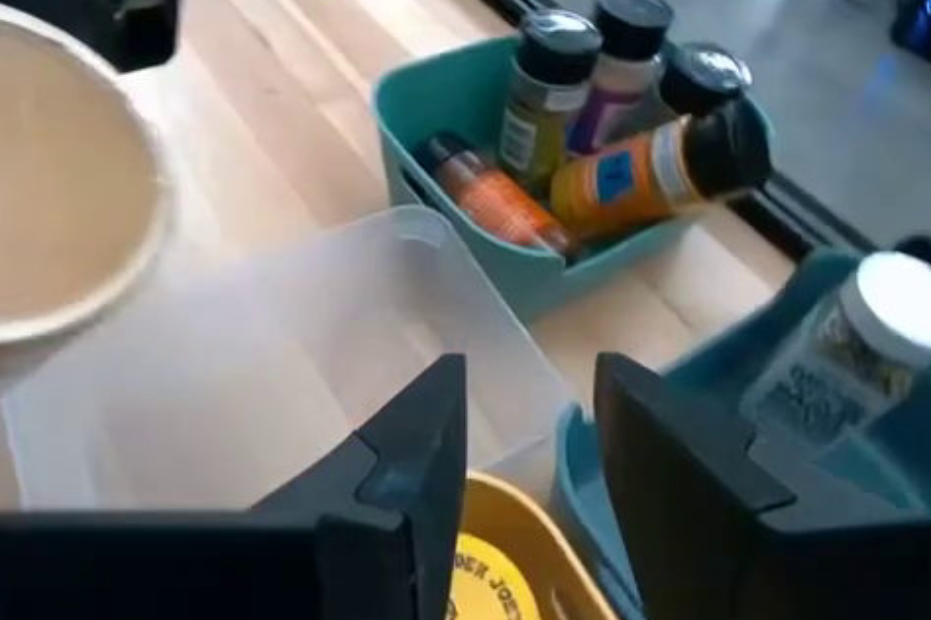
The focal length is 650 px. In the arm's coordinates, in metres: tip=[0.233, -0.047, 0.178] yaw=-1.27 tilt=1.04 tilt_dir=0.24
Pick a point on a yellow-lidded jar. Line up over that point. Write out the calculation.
Yellow-lidded jar: at (501, 566)
Spot straight below the gripper: (475, 536)
Gap right in the image ≈ 0.007 m
Gap up in the image ≈ -0.007 m
Image right, in the arm's axes = (cos(yaw), sin(yaw)) = (cos(-1.27), sin(-1.27)) = (0.296, -0.955)
Image up, in the arm's axes = (-sin(yaw), cos(yaw)) = (0.955, 0.296)
Move = gap right × image right + gap up × image up = 0.007 × (0.296, -0.955) + (-0.007) × (0.955, 0.296) = (-0.005, -0.009) m
Target = tip + move = (0.233, -0.047) + (-0.005, -0.009) = (0.228, -0.056) m
Distance to move = √((-0.005)² + (-0.009)²) = 0.010 m
Lined up already (within 0.02 m)? 0.010 < 0.02, so yes
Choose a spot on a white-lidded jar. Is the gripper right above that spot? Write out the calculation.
White-lidded jar: at (865, 352)
Spot straight below the gripper: (475, 536)
Gap right in the image ≈ 0.161 m
Gap up in the image ≈ 0.083 m
Image right, in the arm's axes = (cos(yaw), sin(yaw)) = (cos(-1.27), sin(-1.27)) = (0.296, -0.955)
Image up, in the arm's axes = (-sin(yaw), cos(yaw)) = (0.955, 0.296)
Move = gap right × image right + gap up × image up = 0.161 × (0.296, -0.955) + 0.083 × (0.955, 0.296) = (0.127, -0.129) m
Target = tip + move = (0.233, -0.047) + (0.127, -0.129) = (0.360, -0.176) m
Distance to move = √(0.127² + (-0.129)²) = 0.181 m
Lined up (within 0.02 m)? 0.181 ≥ 0.02, so no
